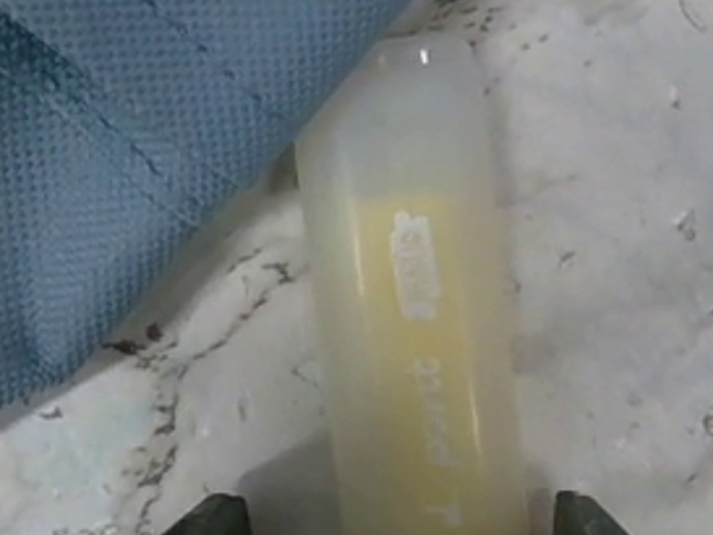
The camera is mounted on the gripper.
What's the distance from my viewpoint to point (205, 296)? In inches, please. A rough figure will do. Answer in JSON.
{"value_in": 6}
Tell me the distance from the viewpoint to point (69, 76). In inches, please. A rough figure will do. Answer in JSON.
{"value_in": 5}
Would the translucent tube @ (421, 337) be more than 3 inches from the camera in this shot? Answer in JSON.
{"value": true}
Is point (152, 494) set back farther from the camera than point (37, 241)? Answer in JSON.
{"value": true}
Estimate the distance between the camera and point (249, 105). In inches, please. A rough figure will do. Answer in JSON.
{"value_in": 5}
Does the gap between the lens and point (147, 413) exceed 4 inches? Answer in JSON.
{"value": true}
Is point (228, 413) in excess of 4 inches from the lens? Answer in JSON.
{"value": true}
